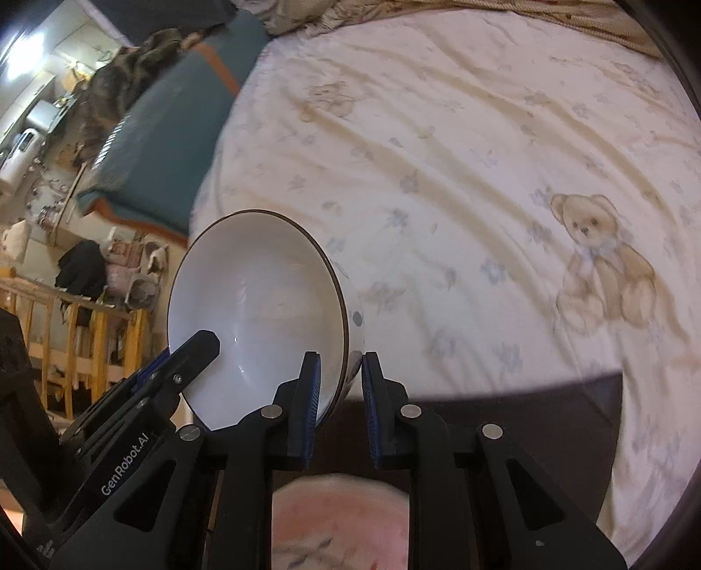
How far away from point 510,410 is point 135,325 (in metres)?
1.54

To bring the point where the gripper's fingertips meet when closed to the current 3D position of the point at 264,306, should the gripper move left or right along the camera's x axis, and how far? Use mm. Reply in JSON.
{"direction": "left", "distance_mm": 42}

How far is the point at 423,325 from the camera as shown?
0.21m

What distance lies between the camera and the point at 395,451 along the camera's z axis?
6.3 cm

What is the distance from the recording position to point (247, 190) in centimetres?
34.7

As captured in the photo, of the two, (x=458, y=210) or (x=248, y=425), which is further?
(x=458, y=210)

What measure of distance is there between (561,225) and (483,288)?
95 millimetres

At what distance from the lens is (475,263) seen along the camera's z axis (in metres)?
0.20

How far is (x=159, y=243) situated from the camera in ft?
5.19

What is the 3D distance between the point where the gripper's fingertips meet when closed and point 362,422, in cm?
11.2

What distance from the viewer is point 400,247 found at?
0.777 ft

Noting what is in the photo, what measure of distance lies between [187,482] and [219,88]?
27.15 inches

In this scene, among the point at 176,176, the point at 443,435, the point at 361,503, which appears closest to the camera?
the point at 443,435

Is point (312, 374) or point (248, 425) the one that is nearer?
point (248, 425)

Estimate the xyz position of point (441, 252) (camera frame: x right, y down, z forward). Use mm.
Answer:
(87, -34, 219)

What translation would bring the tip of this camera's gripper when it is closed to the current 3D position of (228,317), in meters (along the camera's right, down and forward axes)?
(-0.065, -0.022, 0.015)

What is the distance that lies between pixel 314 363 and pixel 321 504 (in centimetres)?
17.1

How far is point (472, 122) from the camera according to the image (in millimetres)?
222

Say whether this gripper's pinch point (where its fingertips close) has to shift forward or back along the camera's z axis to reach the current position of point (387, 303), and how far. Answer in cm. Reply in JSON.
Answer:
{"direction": "forward", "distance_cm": 10.0}

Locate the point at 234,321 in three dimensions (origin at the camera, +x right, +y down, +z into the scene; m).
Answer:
(-0.060, 0.017, 0.145)

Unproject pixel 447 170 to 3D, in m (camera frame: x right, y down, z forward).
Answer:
(0.103, -0.116, 0.226)

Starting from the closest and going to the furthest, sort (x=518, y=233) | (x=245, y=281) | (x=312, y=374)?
(x=312, y=374)
(x=245, y=281)
(x=518, y=233)

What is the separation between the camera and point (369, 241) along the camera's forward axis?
252mm

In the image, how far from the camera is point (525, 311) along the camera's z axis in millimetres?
174

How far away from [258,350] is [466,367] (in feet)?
0.50

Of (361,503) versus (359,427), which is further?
(359,427)

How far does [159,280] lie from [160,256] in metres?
0.22
